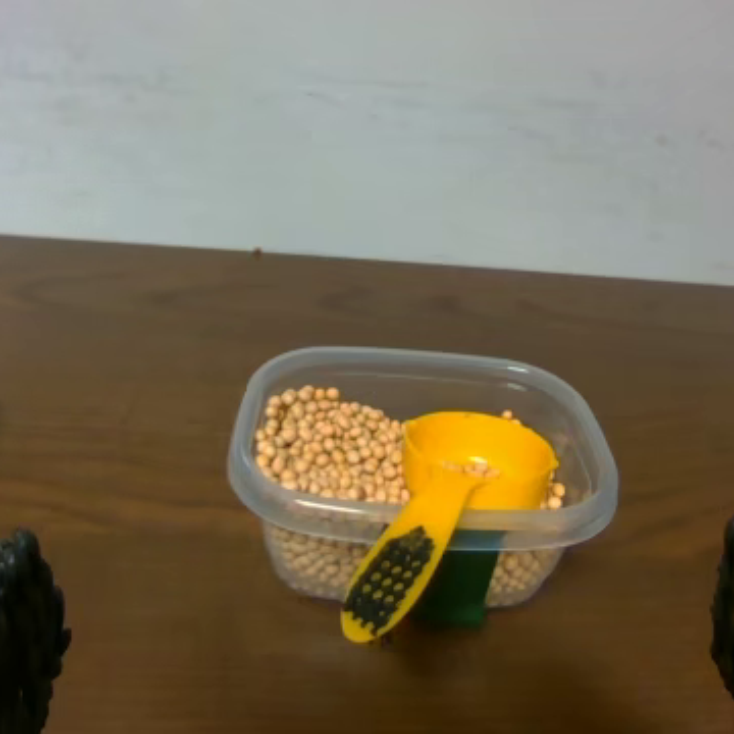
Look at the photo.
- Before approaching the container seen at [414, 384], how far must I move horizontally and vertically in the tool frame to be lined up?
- right by 0.020 meters and down by 0.075 meters
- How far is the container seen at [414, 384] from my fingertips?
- 0.237 meters
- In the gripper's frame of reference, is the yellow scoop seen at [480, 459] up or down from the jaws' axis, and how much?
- down by 0.097 meters
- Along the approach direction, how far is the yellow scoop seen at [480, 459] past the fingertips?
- 0.190 meters
